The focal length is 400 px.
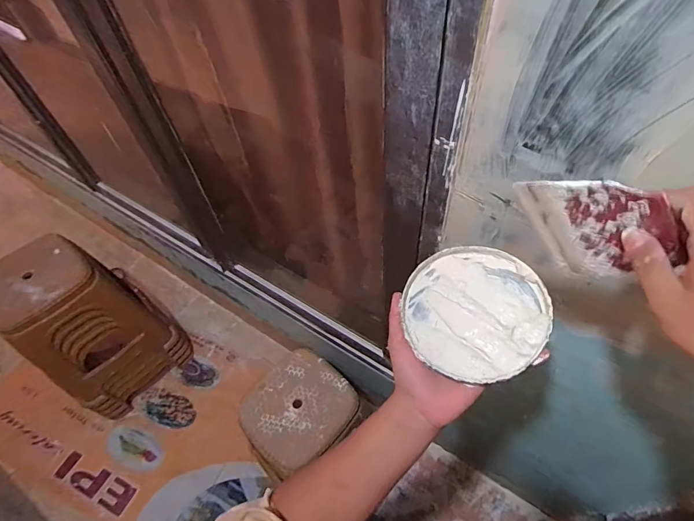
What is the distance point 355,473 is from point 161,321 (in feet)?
3.939

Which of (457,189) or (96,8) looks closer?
(457,189)

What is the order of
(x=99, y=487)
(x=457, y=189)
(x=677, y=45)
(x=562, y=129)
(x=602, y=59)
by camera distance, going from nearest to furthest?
(x=677, y=45)
(x=602, y=59)
(x=562, y=129)
(x=457, y=189)
(x=99, y=487)

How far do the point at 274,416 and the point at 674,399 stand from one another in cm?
87.5

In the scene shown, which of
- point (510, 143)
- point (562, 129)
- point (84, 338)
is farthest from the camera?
point (84, 338)

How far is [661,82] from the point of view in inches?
11.77

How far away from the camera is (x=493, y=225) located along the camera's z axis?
52.2 cm

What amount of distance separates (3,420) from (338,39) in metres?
1.642

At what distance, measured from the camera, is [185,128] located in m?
1.134

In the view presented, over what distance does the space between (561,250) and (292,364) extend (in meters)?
0.959

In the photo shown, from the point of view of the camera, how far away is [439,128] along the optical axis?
0.469 meters

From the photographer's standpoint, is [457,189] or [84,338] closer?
[457,189]

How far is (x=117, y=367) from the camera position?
54.04 inches

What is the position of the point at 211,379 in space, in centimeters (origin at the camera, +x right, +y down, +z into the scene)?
(-49.9, 44.7, 156.6)

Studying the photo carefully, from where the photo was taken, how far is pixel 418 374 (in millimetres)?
390

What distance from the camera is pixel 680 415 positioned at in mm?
541

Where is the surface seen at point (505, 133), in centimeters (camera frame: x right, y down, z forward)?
(17.1, -13.6, 41.5)

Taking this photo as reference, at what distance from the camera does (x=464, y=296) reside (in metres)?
0.423

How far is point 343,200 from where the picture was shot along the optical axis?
1105mm

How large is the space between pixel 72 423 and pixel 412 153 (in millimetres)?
1540

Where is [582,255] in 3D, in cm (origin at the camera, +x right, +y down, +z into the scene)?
(21.6, -0.5, 34.7)

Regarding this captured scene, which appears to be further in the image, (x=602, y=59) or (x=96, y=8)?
(x=96, y=8)

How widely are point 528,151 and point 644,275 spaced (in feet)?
0.617
